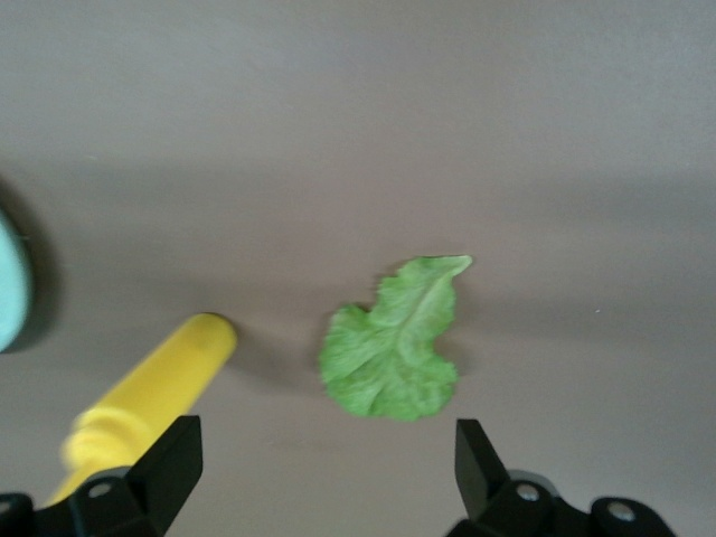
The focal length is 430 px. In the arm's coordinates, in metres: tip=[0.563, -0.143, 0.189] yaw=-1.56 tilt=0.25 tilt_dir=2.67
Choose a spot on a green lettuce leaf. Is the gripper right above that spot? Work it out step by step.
Green lettuce leaf: at (392, 341)
Spot straight below the gripper: (372, 266)
Error right in the picture ≈ 0.016 m
Error up in the picture ≈ -0.057 m
Picture right, in the arm's axes = (cos(yaw), sin(yaw)) = (cos(-1.56), sin(-1.56)) = (0.011, -1.000)
Picture up, in the arm's axes = (-sin(yaw), cos(yaw)) = (1.000, 0.011)
Move = error right × picture right + error up × picture up = 0.016 × (0.011, -1.000) + (-0.057) × (1.000, 0.011) = (-0.057, -0.017) m
Target = tip + move = (0.563, -0.143) + (-0.057, -0.017) = (0.506, -0.160) m
Length of the move = √((-0.057)² + (-0.017)²) = 0.059 m
Lined up (within 0.02 m)? 0.059 ≥ 0.02, so no
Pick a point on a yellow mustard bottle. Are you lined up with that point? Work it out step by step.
Yellow mustard bottle: at (145, 397)
Spot straight below the gripper: (372, 266)
Error right in the picture ≈ -0.135 m
Error up in the picture ≈ -0.053 m
Picture right, in the arm's axes = (cos(yaw), sin(yaw)) = (cos(-1.56), sin(-1.56)) = (0.011, -1.000)
Picture up, in the arm's axes = (-sin(yaw), cos(yaw)) = (1.000, 0.011)
Move = error right × picture right + error up × picture up = -0.135 × (0.011, -1.000) + (-0.053) × (1.000, 0.011) = (-0.054, 0.134) m
Target = tip + move = (0.563, -0.143) + (-0.054, 0.134) = (0.509, -0.009) m
Length of the move = √((-0.054)² + 0.134²) = 0.144 m
Lined up (within 0.02 m)? 0.144 ≥ 0.02, so no
